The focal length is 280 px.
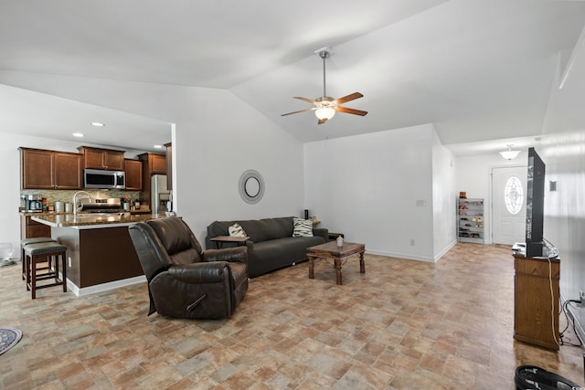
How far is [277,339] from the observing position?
8.26 feet

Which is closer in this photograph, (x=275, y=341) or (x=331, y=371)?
(x=331, y=371)

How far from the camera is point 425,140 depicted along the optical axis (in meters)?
5.35

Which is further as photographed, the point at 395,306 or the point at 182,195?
the point at 182,195

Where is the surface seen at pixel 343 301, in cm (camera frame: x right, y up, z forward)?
(61, -129, 338)

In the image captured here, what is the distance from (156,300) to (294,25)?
3.18 m

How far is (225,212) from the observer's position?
209 inches

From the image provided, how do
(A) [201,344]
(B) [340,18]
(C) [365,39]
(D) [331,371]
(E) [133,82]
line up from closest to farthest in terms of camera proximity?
(D) [331,371], (A) [201,344], (B) [340,18], (C) [365,39], (E) [133,82]

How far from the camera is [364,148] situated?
618 centimetres

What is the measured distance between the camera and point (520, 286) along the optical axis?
241 cm

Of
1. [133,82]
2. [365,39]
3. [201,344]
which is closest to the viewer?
[201,344]

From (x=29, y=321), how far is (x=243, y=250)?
2274 millimetres

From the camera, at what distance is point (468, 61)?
11.7 feet

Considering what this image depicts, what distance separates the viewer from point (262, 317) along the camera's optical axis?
298cm

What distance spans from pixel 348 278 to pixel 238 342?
230 cm

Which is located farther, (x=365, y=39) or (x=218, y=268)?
(x=365, y=39)

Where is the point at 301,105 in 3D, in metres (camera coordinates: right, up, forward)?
(0.16, 1.69, 5.31)

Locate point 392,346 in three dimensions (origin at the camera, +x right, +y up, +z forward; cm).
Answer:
(85, -129, 238)

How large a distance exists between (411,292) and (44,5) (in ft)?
15.2

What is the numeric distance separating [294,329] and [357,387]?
923 mm

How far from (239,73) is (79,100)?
2158 millimetres

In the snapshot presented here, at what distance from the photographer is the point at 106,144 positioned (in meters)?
6.54

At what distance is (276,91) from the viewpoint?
503 cm
